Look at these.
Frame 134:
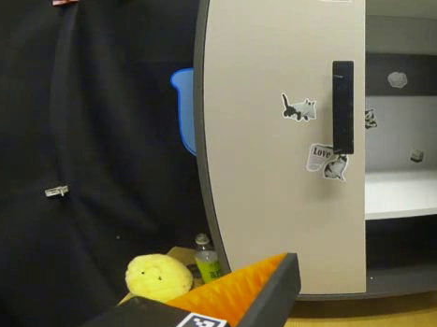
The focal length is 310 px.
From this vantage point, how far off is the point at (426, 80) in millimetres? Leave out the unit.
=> 570
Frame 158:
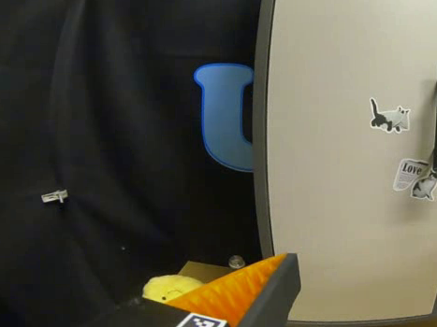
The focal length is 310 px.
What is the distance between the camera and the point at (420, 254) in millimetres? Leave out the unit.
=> 343
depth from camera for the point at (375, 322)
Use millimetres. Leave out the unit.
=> 406
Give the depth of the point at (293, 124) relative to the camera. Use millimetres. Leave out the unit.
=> 355
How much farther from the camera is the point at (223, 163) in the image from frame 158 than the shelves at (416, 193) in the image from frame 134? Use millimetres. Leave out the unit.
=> 299
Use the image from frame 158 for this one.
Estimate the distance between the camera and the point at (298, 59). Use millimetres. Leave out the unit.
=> 333
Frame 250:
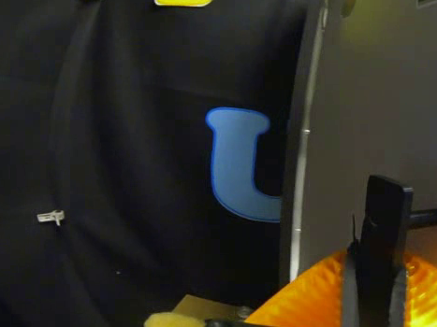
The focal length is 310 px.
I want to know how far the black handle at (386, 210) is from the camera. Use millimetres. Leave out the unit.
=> 105
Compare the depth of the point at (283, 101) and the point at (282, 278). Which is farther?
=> point at (283, 101)
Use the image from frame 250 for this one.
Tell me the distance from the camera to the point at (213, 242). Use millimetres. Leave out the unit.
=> 803
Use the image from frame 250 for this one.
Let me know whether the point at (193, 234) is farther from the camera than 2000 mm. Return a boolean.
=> false
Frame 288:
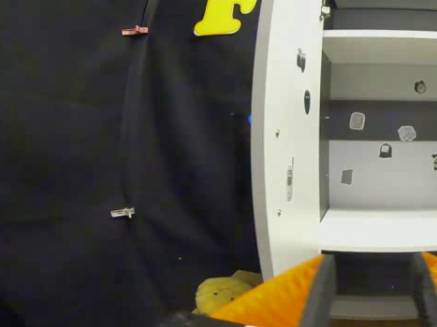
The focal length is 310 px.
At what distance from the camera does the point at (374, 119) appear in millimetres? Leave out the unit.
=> 699
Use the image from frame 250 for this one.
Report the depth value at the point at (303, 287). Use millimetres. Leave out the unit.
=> 108
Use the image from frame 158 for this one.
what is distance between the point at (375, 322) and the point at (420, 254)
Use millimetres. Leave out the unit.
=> 182
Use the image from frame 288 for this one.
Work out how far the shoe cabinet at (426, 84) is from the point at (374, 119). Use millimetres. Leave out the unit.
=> 182
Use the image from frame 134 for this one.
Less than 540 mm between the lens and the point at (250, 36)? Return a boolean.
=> true
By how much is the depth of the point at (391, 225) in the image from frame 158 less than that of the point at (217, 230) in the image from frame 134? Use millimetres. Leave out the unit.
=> 193
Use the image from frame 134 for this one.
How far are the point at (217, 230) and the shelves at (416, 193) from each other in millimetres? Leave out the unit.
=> 398
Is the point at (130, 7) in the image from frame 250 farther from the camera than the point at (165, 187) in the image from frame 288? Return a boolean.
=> false
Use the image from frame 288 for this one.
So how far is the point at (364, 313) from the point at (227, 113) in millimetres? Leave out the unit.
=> 760
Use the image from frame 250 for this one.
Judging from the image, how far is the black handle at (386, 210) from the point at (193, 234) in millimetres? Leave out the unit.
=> 750
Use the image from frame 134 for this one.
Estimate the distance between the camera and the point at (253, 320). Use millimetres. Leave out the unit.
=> 102
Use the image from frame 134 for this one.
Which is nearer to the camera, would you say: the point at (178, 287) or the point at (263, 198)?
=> point at (263, 198)
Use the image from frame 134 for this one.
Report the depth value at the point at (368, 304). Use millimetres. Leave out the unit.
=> 580
